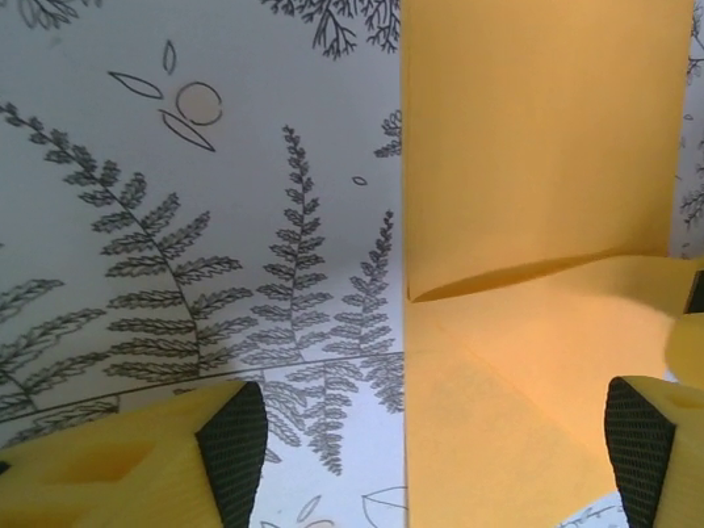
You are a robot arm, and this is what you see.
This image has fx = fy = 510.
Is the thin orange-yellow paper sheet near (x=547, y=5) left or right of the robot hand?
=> Right
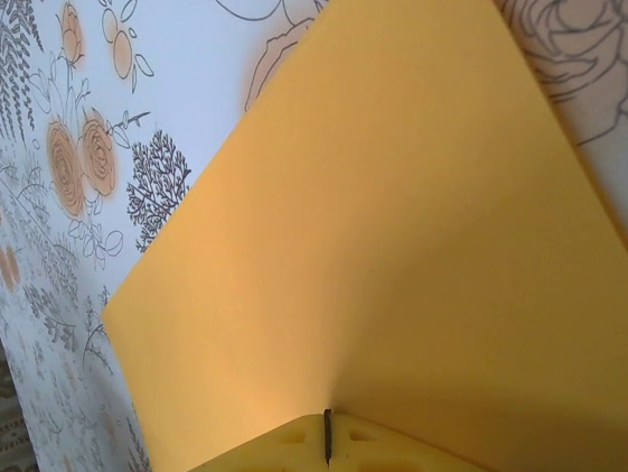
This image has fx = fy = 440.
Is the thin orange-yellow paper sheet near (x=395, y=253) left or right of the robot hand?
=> Right
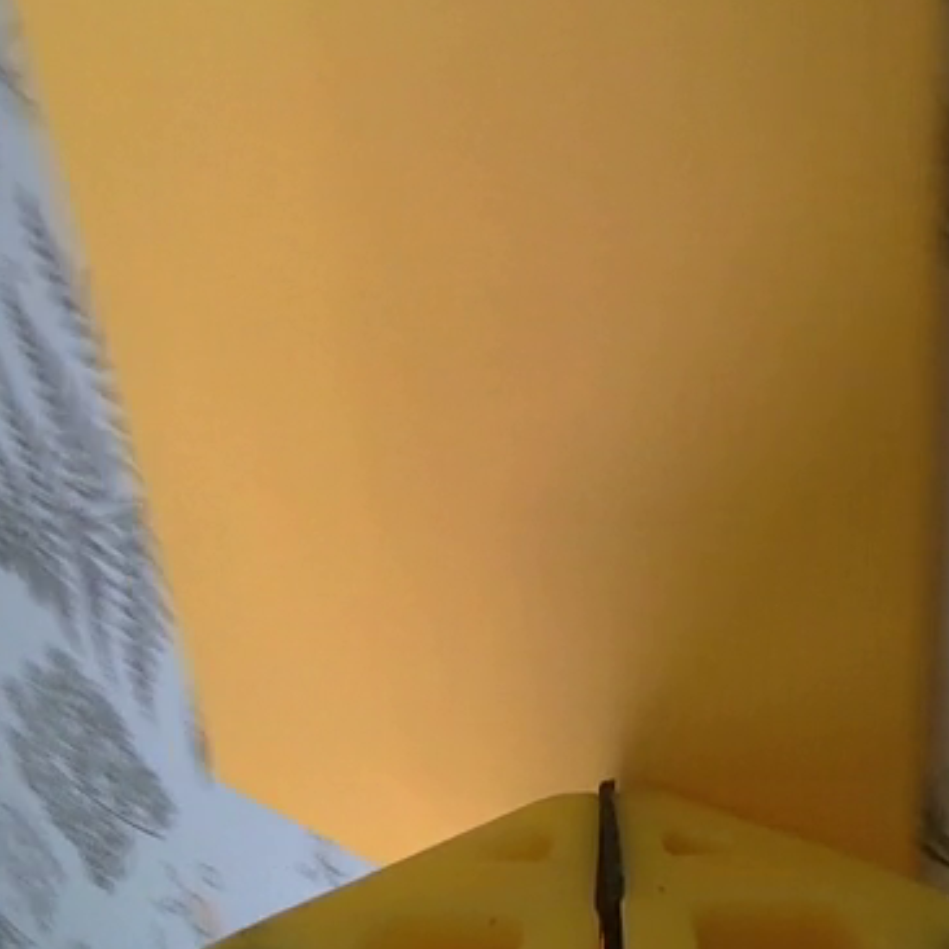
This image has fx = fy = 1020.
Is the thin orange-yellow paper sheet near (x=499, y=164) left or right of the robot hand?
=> Left
